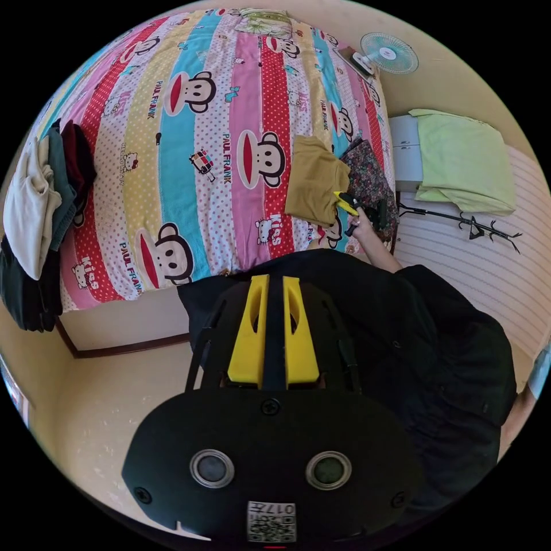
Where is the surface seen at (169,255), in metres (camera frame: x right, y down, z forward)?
(-0.230, -0.055, 0.291)

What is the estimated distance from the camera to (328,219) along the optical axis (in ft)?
1.53

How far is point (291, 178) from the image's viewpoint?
14.70 inches

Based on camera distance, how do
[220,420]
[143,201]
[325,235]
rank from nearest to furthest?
1. [220,420]
2. [143,201]
3. [325,235]

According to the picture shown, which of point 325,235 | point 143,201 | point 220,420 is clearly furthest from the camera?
point 325,235

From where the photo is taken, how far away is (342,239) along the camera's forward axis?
54.6cm

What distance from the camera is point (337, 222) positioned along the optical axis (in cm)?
50.4

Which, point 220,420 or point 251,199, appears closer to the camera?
point 220,420

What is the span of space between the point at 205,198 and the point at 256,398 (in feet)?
1.20

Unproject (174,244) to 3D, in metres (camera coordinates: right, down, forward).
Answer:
(-0.218, -0.076, 0.292)

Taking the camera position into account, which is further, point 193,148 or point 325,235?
point 325,235

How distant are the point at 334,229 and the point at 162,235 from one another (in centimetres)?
49.3

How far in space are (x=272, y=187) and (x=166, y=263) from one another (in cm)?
30.4

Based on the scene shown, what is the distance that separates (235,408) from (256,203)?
15.51 inches

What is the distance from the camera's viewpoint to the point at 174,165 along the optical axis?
0.24 metres

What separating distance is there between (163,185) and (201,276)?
0.710 feet

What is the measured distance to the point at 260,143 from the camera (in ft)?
1.01

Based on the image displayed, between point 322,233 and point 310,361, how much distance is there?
18.81 inches

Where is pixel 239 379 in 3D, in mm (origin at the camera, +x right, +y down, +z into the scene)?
(-17, 42, 61)

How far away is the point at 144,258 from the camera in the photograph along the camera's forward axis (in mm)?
266

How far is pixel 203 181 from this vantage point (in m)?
0.28

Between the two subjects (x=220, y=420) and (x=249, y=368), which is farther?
(x=249, y=368)

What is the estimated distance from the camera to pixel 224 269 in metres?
0.37
